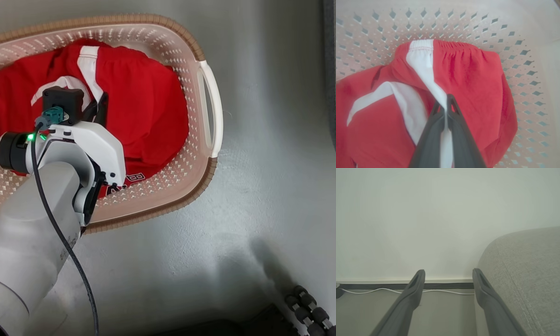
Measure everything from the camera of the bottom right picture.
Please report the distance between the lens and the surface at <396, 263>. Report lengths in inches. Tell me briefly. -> Depth: 22.0 inches.
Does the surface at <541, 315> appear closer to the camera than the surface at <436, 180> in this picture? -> yes
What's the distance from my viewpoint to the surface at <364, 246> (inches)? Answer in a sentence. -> I'd say 20.7 inches.
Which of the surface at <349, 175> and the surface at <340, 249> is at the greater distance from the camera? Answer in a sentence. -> The surface at <340, 249> is farther.
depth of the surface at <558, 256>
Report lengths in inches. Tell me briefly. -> 6.2 inches or so.
